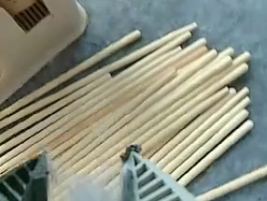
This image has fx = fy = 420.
(1) From this vantage point, how far off is pixel 256,137?
Solution: About 31.0 cm.
(2) Depth to the wooden chopsticks at 142,99, please.
Solution: About 32.2 cm.
(3) What's the range from the camera to pixel 100,119?
Solution: About 32.3 cm.
(4) At what distance from the camera does pixel 129,18 appear?
Solution: About 34.6 cm.
(5) Note to self: check how much farther pixel 86,55 is from the camera than pixel 8,1.
Solution: About 9.8 cm.
